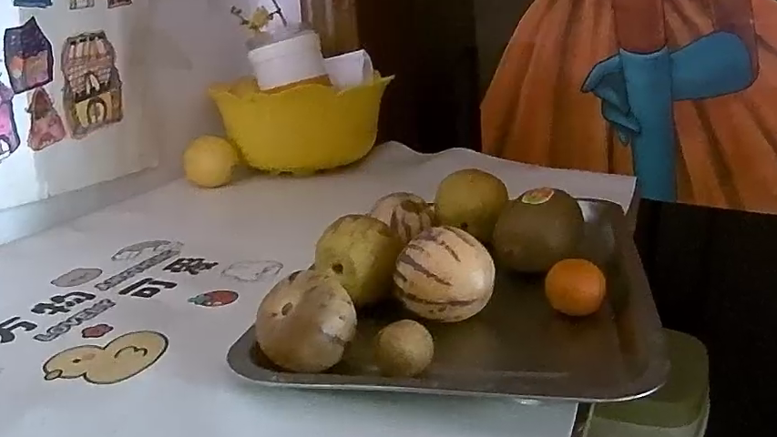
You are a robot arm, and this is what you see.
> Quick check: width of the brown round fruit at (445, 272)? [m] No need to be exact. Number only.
0.05
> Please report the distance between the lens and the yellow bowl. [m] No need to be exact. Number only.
0.70
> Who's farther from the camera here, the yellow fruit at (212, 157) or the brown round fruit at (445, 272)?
yellow fruit
